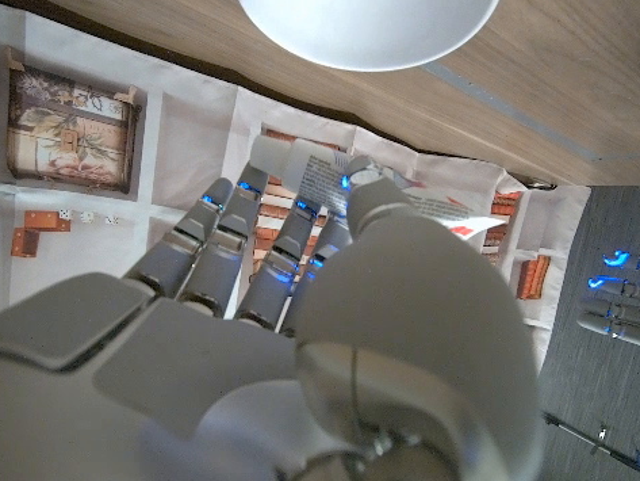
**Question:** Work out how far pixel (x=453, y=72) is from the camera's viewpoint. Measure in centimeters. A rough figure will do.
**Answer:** That's 35cm.

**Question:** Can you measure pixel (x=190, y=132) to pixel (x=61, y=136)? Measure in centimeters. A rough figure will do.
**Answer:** Just about 15cm.

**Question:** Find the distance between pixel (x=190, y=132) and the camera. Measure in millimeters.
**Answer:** Estimated at 414mm.

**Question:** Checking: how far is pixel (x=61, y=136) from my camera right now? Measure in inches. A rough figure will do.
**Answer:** I'd say 13in.

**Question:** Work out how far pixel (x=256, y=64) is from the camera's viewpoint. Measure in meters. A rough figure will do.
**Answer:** About 0.40m.

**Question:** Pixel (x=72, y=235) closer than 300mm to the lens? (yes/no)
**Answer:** no

